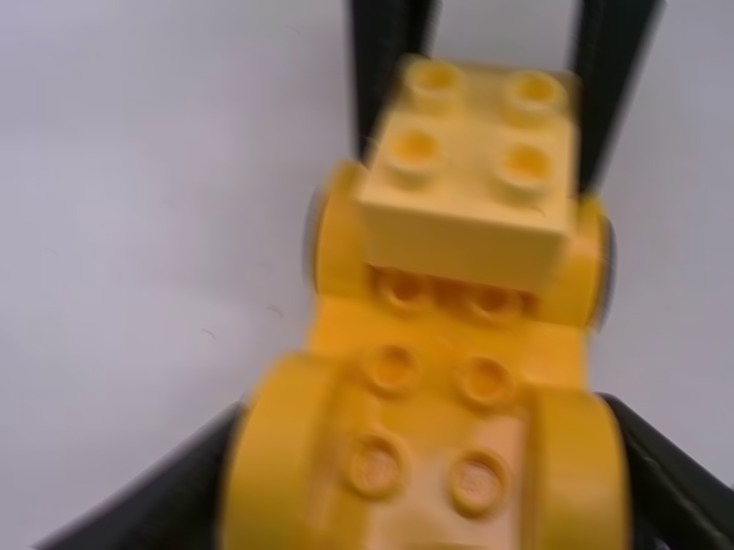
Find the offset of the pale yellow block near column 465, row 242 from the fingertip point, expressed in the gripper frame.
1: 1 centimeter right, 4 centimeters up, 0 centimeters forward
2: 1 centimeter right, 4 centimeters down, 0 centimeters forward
1: 1 centimeter right, 4 centimeters up, 0 centimeters forward
